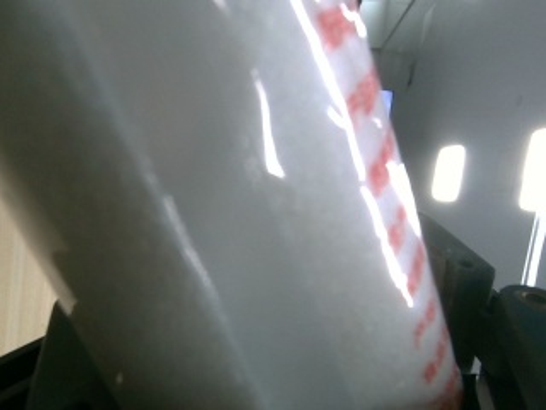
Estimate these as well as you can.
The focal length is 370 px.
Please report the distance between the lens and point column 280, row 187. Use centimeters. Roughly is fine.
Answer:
5 cm
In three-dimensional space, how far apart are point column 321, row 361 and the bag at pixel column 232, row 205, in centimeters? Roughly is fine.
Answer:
3 cm
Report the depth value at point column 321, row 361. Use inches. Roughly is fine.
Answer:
2 in
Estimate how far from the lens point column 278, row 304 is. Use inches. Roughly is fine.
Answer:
2 in
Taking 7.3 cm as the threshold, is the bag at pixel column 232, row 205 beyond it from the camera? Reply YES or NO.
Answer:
NO
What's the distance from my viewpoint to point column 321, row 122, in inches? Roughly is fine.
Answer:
2 in
